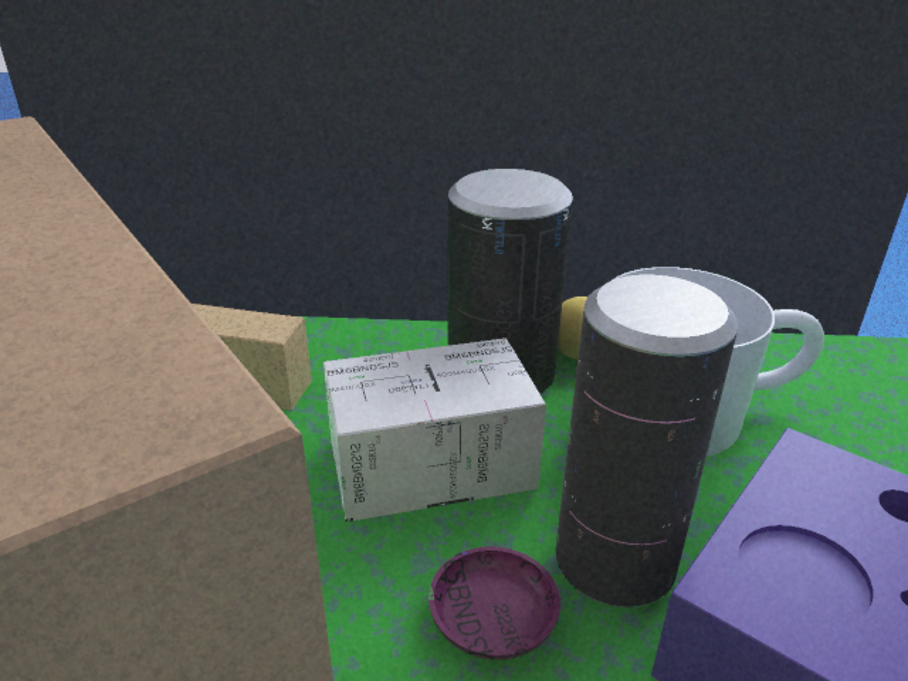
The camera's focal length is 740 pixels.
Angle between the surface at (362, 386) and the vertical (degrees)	90°
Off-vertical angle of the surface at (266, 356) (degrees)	0°
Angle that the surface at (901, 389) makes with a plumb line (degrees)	90°
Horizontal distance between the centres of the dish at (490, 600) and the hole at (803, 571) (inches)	4.4 inches
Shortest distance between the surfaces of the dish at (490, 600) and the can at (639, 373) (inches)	0.3 inches
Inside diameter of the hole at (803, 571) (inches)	1.8 inches
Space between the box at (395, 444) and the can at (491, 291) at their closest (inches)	0.4 inches
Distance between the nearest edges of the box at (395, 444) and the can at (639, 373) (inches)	1.1 inches
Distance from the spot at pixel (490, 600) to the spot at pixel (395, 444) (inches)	3.1 inches
